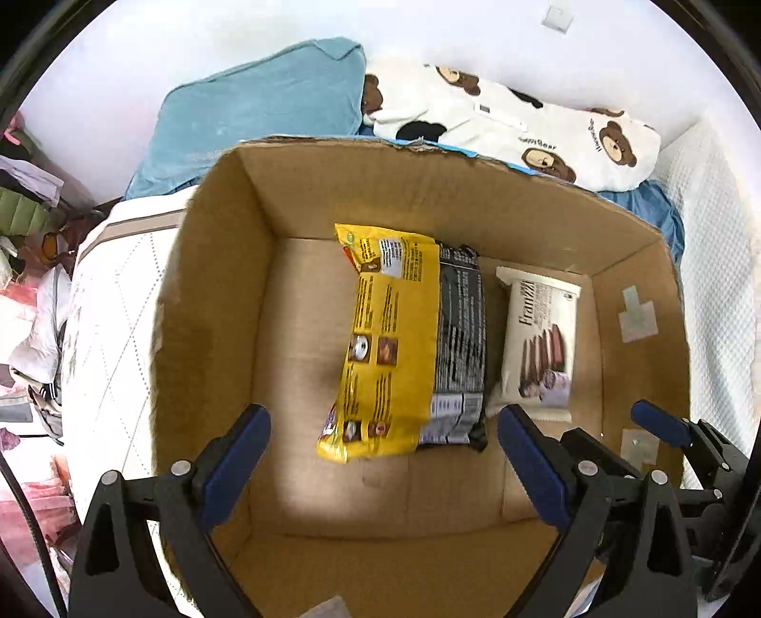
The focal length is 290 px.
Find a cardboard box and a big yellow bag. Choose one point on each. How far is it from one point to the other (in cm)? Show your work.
Cardboard box: at (416, 535), depth ≈ 17.9 cm
Big yellow bag: at (410, 389), depth ≈ 18.2 cm
Offset in the image plane ≈ 12.0 cm
Depth offset = 18.2 - 17.9 = 0.3 cm
Distance = sqrt(offset in the image plane^2 + depth offset^2) = sqrt(12.0^2 + 0.3^2) = 12.0 cm
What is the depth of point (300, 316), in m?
0.207
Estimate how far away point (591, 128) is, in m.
0.578
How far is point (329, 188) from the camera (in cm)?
18.5
